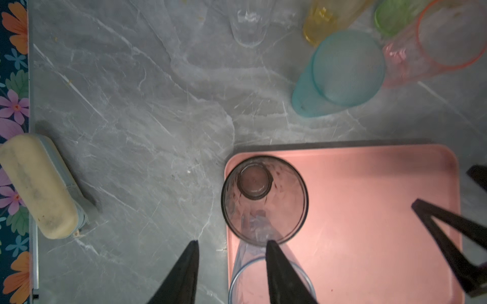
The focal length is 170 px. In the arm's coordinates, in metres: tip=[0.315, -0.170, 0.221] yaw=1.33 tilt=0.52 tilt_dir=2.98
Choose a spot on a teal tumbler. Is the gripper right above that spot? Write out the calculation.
Teal tumbler: pixel (340, 80)
Spot straight below the gripper: (237, 191)
Offset right in the picture ≈ 0.116 m
Offset up in the picture ≈ 0.131 m
Picture right, in the arm's axes = (cos(yaw), sin(yaw)) = (cos(1.33), sin(1.33)) = (0.238, 0.971)
Picture up, in the arm's axes = (-sin(yaw), cos(yaw)) = (-0.971, 0.238)
Move = offset right * picture right + offset up * picture up = 0.116 * (0.238, 0.971) + 0.131 * (-0.971, 0.238) = (-0.100, 0.144) m
Target = tip + move = (0.315, -0.170) + (-0.100, 0.144) = (0.215, -0.026) m
Distance to move = sqrt((-0.100)^2 + 0.144^2) = 0.175 m
Lined up (within 0.02 m)? 0.175 >= 0.02, so no
